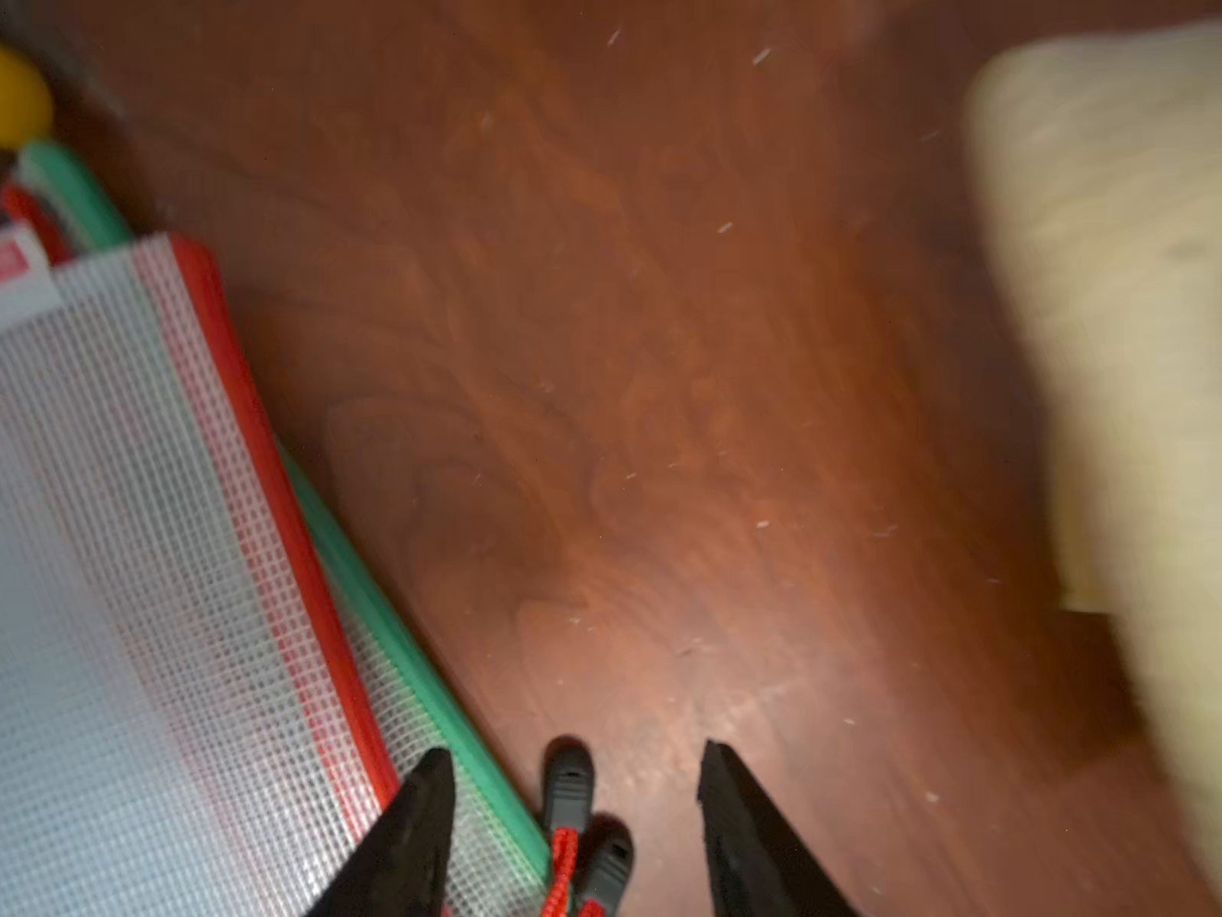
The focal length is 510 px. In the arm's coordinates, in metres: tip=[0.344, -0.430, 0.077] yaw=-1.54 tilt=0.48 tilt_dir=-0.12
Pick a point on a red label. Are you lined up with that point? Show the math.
Red label: at (0, 262)
Spot straight below the gripper: (571, 641)
Gap right in the picture: about -0.138 m
Gap up in the picture: about 0.096 m
Picture right, in the arm's axes = (cos(yaw), sin(yaw)) = (cos(-1.54), sin(-1.54)) = (0.031, -1.000)
Picture up, in the arm's axes = (-sin(yaw), cos(yaw)) = (1.000, 0.031)
Move = gap right * picture right + gap up * picture up = -0.138 * (0.031, -1.000) + 0.096 * (1.000, 0.031) = (0.092, 0.141) m
Target = tip + move = (0.344, -0.430) + (0.092, 0.141) = (0.436, -0.289) m
Length of the move = sqrt(0.092^2 + 0.141^2) = 0.168 m
Lined up (within 0.02 m)? 0.168 >= 0.02, so no
